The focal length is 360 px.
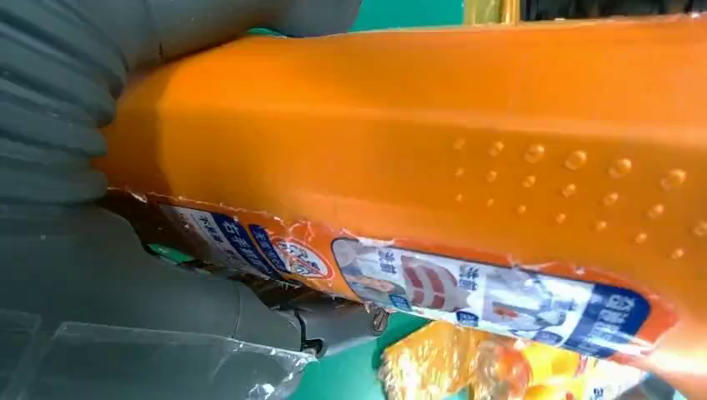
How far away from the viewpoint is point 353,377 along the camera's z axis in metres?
0.35

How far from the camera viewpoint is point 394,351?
35.1cm

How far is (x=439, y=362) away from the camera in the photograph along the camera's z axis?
0.38 metres

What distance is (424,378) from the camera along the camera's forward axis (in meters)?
0.38

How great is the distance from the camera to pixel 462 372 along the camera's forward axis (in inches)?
15.89
